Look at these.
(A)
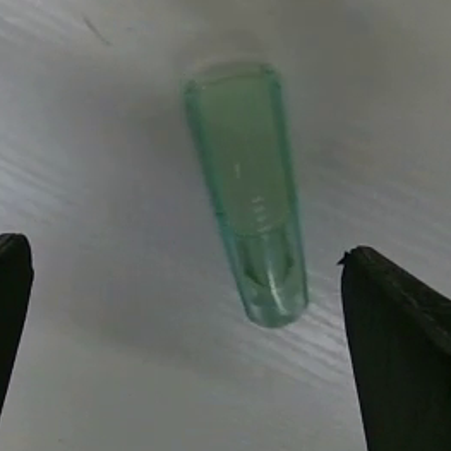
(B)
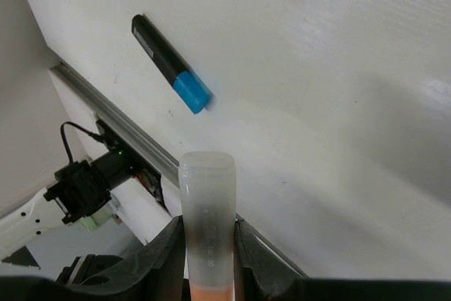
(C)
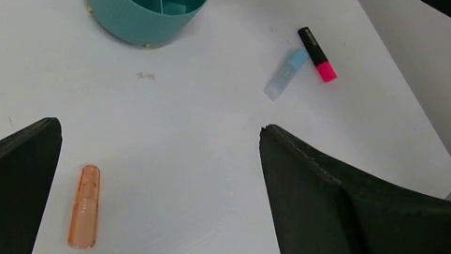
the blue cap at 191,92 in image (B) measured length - 1.4 inches
